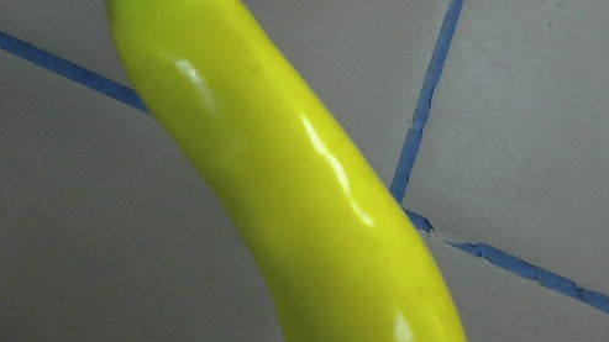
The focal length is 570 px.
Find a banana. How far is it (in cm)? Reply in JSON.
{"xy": [365, 308], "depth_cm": 11.9}
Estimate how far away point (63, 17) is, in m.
0.363
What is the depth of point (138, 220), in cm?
32.3
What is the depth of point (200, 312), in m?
0.310
